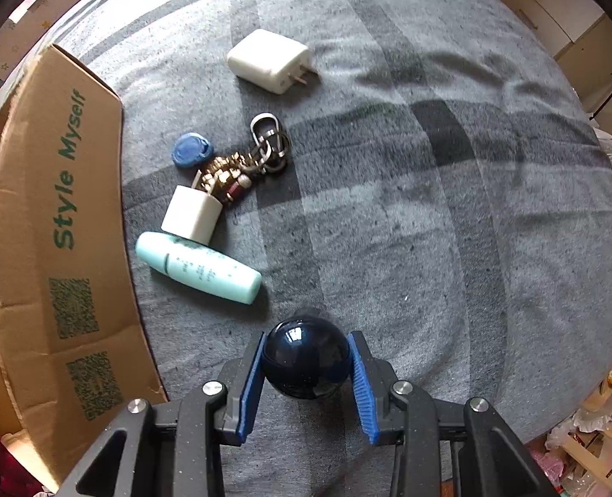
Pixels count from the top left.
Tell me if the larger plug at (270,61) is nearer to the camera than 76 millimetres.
No
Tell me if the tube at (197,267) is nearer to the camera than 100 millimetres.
No
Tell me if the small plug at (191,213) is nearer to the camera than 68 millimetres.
No
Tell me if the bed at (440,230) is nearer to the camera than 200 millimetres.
Yes
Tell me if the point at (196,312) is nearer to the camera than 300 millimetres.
Yes
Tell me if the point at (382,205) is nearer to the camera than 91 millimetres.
No
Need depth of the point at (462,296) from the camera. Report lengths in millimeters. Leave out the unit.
136
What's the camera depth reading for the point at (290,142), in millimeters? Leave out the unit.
159
